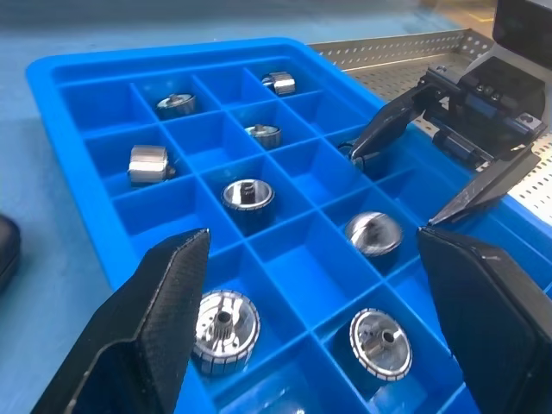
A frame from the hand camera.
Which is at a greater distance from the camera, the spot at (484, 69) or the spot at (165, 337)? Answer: the spot at (484, 69)
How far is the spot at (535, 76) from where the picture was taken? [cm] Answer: 19.6 cm
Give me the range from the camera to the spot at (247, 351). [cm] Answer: 15.6 cm
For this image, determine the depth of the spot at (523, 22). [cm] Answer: 18.0 cm
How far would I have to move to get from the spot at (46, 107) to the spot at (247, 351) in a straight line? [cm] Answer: 18.7 cm
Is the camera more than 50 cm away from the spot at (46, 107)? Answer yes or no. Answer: no
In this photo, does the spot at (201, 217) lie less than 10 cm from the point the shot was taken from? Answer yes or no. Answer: no
